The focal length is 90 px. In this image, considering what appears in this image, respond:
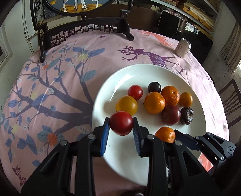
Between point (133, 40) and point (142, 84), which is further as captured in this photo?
point (133, 40)

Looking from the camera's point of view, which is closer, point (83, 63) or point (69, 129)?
point (69, 129)

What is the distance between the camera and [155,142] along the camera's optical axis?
0.069m

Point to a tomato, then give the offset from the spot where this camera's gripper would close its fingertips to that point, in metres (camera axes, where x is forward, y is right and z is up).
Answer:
[121, 122], offset (-0.026, 0.001, 0.003)

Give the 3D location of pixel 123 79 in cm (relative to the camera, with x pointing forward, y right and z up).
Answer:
(18.9, 0.7, 3.3)

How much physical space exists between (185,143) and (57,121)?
23.3 cm

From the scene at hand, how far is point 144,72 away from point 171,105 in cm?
9.9

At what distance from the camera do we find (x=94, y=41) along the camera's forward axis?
1.010 ft

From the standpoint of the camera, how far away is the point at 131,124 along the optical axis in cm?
10.9

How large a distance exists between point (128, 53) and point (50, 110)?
0.913 feet

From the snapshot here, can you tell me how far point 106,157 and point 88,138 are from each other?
0.168ft

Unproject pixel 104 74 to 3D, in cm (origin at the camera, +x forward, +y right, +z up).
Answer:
(21.9, -4.0, 5.3)

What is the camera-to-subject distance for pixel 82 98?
0.180 metres

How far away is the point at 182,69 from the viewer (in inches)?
10.91

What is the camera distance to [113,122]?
0.107 meters

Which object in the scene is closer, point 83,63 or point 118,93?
point 118,93

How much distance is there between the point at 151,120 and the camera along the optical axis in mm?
167

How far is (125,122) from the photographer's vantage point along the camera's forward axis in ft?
0.346
